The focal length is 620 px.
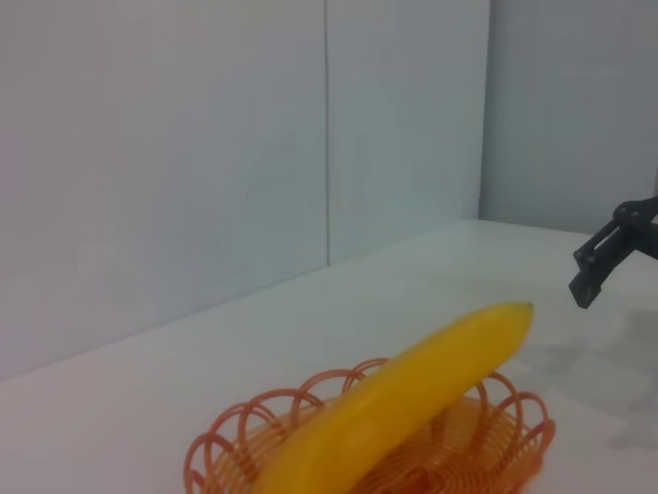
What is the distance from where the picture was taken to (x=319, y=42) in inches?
24.40

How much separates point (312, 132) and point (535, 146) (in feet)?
1.345

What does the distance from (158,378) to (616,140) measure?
0.667 m

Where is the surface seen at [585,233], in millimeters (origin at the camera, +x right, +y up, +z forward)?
(366, 23, 878)

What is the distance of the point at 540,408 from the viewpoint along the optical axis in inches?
15.75

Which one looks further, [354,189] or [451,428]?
[354,189]

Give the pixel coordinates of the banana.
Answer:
(411, 402)

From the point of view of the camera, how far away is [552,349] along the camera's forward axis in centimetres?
48.8

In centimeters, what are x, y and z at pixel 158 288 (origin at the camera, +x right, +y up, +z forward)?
(-13.8, -3.3, 53.1)

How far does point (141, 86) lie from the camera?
1.580ft

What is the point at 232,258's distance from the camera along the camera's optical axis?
58.8cm

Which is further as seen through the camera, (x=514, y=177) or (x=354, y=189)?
(x=514, y=177)

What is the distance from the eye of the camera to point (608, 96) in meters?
0.821

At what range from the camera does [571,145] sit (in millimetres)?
865

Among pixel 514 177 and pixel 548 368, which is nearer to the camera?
pixel 548 368

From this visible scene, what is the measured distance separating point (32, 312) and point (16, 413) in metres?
0.075

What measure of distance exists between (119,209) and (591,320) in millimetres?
403

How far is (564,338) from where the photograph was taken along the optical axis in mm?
510
